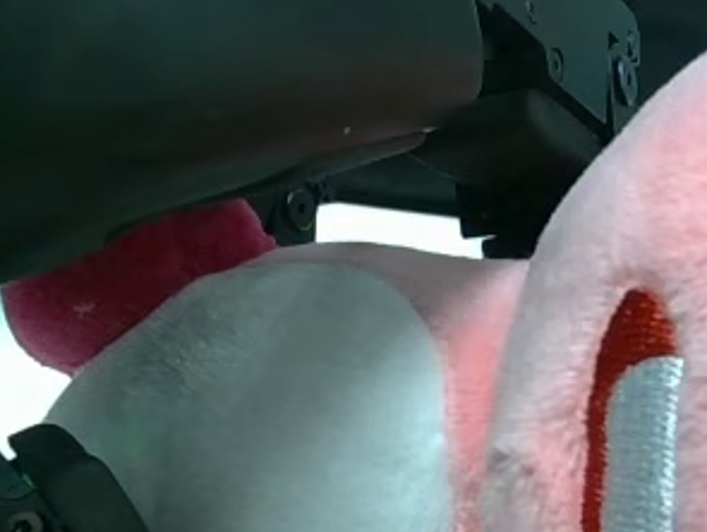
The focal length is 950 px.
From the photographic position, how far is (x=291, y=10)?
0.237 ft

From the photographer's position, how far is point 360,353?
0.092 metres

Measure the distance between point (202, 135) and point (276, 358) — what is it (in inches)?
1.21

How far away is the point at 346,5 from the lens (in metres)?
0.075

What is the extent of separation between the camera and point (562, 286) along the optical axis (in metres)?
0.082

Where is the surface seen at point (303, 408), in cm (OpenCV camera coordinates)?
(-0.5, 1.4, 9.2)

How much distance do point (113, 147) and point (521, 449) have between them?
40 mm

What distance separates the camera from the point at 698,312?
71 mm

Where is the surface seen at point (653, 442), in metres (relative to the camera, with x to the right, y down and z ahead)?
(0.023, 0.014, 0.071)

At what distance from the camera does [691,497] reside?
68 millimetres

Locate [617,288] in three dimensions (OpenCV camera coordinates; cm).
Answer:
(2.2, 0.2, 7.7)

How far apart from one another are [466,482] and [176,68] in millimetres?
43

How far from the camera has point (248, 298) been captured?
0.099 m

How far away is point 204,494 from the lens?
9.3cm

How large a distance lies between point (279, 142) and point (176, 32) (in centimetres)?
1.2

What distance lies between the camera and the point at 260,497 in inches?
3.59
